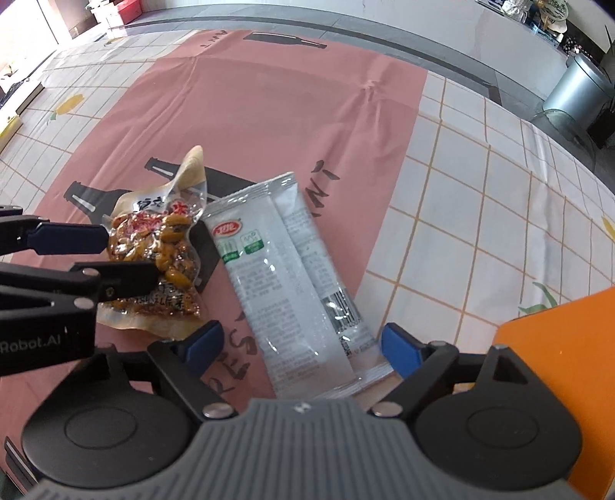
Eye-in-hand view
How much farther than pixel 137,336 is the checked lemon-print tablecloth at pixel 480,192 from the camera?
40 millimetres.
How much farther than pixel 351,385 is pixel 509,212 from the camera?
45 millimetres.
How much farther than the long white packet at pixel 284,269 is pixel 364,182 from the camera?
33 millimetres.
How much farther than pixel 296,385 is pixel 60,185 from the camera?
57 millimetres.
Report the point-to-point distance between the checked lemon-print tablecloth at pixel 480,192 and pixel 544,318.
120 millimetres.
How far off is pixel 544,318 from whoever took this picture?
115 millimetres.
What is the distance between the long white packet at pixel 284,269 and pixel 296,385, measured point to point?
65 millimetres.
Please compute the straight-line distance between pixel 351,385 and pixel 60,185.
306 millimetres.
